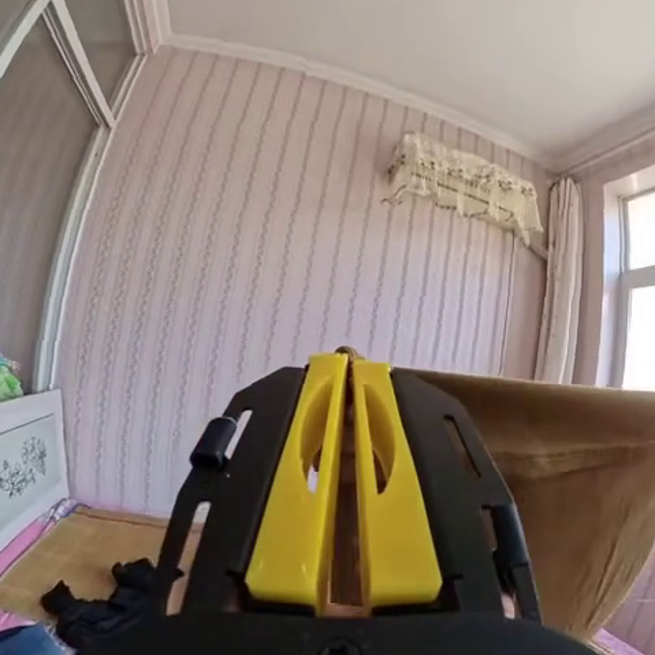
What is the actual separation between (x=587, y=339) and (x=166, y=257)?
260.4 cm

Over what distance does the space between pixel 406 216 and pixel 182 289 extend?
1.311 metres

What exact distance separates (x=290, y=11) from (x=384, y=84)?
2.719 ft

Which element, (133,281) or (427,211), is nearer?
(133,281)

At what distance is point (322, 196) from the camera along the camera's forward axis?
205.1 cm

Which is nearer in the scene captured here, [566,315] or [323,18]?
[323,18]

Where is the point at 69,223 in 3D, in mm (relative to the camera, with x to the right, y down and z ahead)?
(-1258, -517, 1610)

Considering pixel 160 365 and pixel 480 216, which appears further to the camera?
pixel 480 216

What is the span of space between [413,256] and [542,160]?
1.582m

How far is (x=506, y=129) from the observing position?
8.010ft

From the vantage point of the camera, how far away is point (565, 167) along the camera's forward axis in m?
2.551

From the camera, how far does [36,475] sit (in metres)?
1.232

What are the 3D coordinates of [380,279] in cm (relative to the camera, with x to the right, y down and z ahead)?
(29.2, -26.5, 210.1)

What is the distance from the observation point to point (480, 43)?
173.5 cm

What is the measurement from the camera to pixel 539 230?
246.6 centimetres

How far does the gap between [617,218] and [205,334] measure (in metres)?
2.888

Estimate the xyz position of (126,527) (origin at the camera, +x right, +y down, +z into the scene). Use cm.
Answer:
(-93.3, 88.8, 148.0)

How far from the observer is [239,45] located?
1.989m

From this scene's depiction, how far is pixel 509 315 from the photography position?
2344mm

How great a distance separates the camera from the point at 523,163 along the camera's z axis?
256.9 centimetres

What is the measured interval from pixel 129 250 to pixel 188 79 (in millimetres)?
1060
